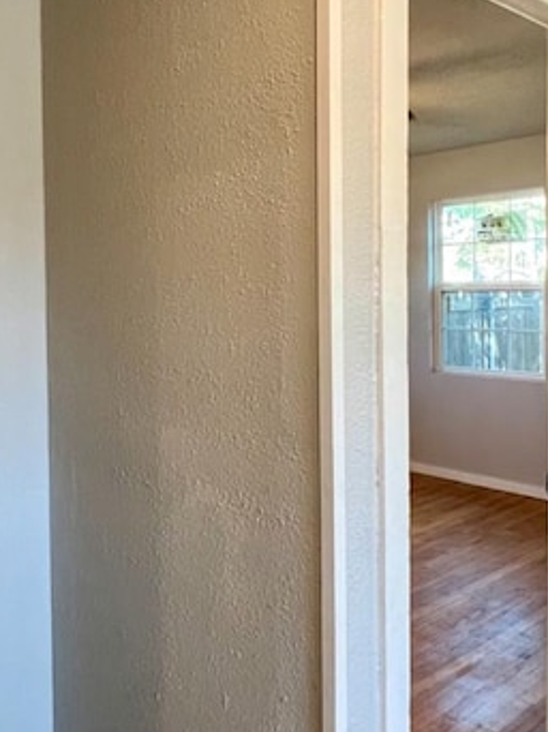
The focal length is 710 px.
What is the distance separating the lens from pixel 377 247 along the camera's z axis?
3.64ft

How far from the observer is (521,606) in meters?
3.35

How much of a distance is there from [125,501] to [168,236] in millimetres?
556

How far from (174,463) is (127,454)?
16 centimetres

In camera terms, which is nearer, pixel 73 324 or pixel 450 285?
pixel 73 324

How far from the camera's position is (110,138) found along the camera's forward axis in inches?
54.8

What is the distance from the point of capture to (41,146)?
5.24 feet

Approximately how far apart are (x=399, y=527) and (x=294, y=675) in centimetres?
28

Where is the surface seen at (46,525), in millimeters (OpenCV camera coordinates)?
(-557, 373, 1700)

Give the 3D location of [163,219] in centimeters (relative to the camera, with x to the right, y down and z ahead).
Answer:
(-21, -28, 129)

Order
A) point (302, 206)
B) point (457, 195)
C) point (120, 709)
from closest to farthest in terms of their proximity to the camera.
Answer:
1. point (302, 206)
2. point (120, 709)
3. point (457, 195)

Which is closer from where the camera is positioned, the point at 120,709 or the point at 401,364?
the point at 401,364

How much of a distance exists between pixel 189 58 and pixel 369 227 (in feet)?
1.50

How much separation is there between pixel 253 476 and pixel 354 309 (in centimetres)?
33

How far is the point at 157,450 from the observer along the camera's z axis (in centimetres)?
137

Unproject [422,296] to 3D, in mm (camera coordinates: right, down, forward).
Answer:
(1115, -576, 5582)

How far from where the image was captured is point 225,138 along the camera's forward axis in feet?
3.80

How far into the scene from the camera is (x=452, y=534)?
14.3 ft

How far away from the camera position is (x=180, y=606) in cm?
135

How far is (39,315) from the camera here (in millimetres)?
1642

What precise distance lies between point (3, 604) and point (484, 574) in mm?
2713

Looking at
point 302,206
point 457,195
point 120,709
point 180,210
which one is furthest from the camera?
point 457,195

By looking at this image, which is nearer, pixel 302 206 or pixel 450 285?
pixel 302 206
